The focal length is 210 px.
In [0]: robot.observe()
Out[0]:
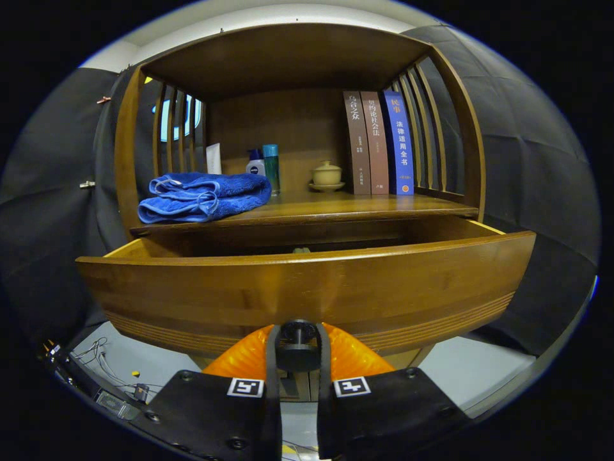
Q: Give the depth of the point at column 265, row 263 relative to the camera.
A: Around 13.4 cm.
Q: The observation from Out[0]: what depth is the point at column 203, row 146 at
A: Around 48.7 cm.
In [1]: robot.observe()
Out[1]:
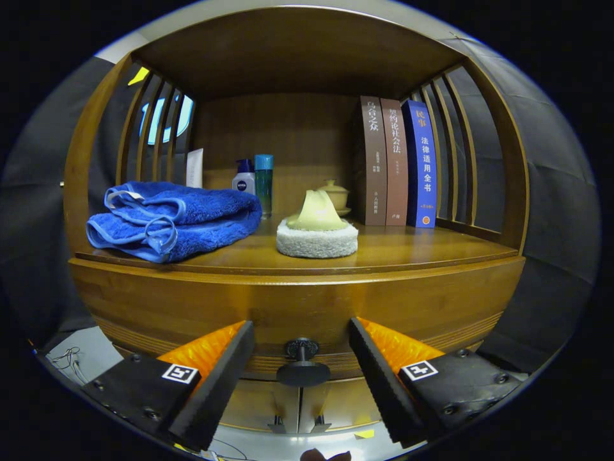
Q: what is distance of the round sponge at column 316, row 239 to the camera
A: Around 16.4 cm.
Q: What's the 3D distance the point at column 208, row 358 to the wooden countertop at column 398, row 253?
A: Around 16.8 cm.
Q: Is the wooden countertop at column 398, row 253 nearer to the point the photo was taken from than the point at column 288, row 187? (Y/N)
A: Y.
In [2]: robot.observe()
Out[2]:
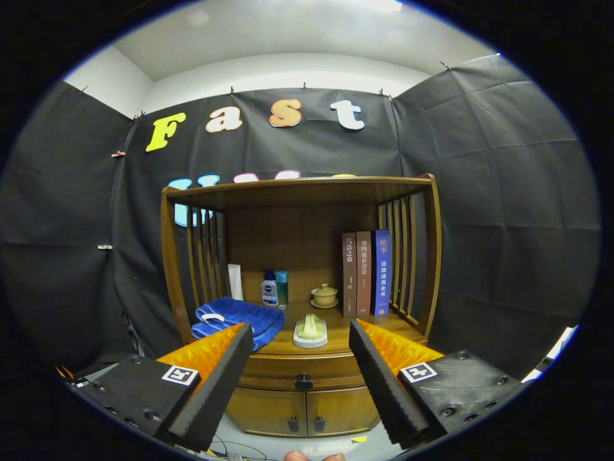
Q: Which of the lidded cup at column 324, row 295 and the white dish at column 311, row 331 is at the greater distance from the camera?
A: The lidded cup.
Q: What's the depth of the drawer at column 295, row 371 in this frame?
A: Around 33.2 cm.
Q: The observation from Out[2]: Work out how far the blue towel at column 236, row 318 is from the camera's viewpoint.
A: Around 41.2 cm.
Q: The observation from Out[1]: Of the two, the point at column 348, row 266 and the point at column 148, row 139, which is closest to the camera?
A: The point at column 348, row 266.
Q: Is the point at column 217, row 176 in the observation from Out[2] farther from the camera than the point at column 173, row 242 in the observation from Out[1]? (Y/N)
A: Y.
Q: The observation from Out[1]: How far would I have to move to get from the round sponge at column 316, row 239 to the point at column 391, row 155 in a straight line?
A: Around 23.7 cm.
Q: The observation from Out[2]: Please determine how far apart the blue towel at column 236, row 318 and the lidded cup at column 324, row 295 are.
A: Around 27.3 cm.
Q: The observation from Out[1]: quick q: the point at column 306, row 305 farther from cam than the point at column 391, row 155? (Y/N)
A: N.
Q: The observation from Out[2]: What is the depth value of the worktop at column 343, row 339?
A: Around 40.2 cm.
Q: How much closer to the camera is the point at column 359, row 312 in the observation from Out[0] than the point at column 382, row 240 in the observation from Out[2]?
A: 36.8 cm.
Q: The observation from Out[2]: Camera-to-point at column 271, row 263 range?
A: Around 69.1 cm.
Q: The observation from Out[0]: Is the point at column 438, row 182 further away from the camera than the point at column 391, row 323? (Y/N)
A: Y.
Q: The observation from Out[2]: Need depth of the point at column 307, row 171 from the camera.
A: Around 104.0 cm.
